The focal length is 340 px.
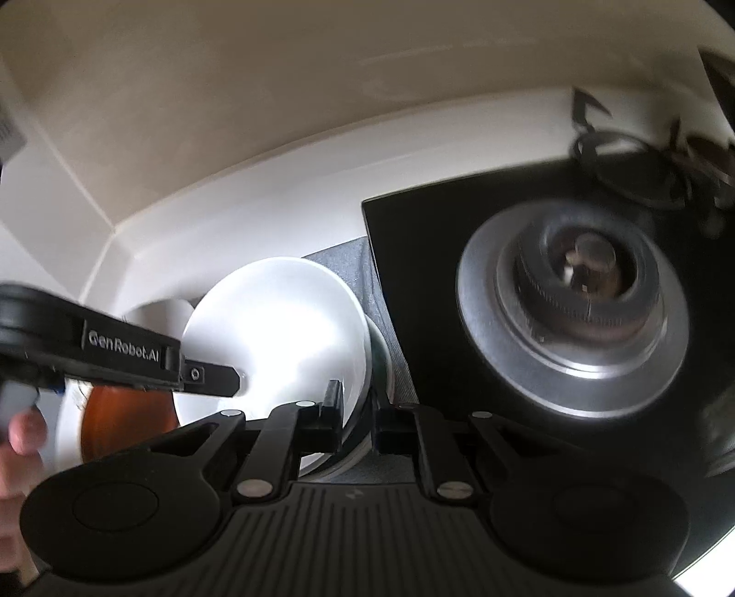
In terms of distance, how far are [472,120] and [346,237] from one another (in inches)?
8.75

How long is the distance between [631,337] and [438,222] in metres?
0.193

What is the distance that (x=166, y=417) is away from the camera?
0.772ft

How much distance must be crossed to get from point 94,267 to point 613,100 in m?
0.749

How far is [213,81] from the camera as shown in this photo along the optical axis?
0.953 feet

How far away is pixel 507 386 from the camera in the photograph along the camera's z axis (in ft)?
0.639

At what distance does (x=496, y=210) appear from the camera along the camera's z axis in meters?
0.288

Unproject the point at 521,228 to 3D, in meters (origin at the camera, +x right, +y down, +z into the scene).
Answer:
(0.142, -0.065, 0.261)

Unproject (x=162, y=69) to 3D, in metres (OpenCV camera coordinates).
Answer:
(-0.206, -0.255, 0.261)

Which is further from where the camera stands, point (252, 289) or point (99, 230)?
point (99, 230)

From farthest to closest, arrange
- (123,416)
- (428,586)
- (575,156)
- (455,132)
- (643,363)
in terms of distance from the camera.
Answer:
(455,132) → (575,156) → (123,416) → (643,363) → (428,586)

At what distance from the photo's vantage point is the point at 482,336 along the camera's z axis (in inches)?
8.57

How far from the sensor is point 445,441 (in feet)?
0.246

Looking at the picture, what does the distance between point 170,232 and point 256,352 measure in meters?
0.327

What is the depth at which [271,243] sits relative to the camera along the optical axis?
346mm

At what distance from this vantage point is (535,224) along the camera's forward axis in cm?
22.2

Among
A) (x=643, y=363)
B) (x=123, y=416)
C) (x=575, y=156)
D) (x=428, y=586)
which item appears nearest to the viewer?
(x=428, y=586)

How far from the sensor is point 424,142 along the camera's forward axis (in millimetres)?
371

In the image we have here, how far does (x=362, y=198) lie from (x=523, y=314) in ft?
0.690

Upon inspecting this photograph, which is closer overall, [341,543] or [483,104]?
[341,543]

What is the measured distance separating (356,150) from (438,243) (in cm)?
17.2

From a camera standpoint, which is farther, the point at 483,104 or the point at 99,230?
the point at 99,230

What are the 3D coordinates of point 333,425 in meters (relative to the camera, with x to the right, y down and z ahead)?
(-0.006, 0.035, 0.097)
